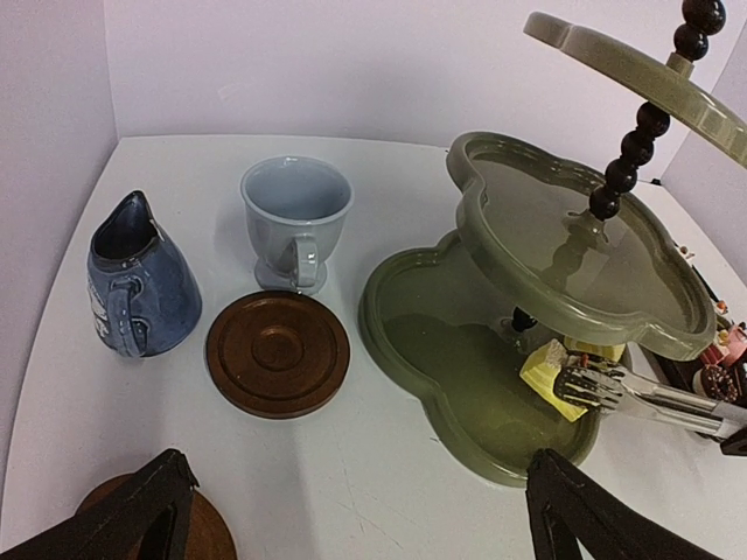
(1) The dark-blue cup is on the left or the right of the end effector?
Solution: left
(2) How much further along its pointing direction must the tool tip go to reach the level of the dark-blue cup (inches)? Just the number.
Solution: 5.9
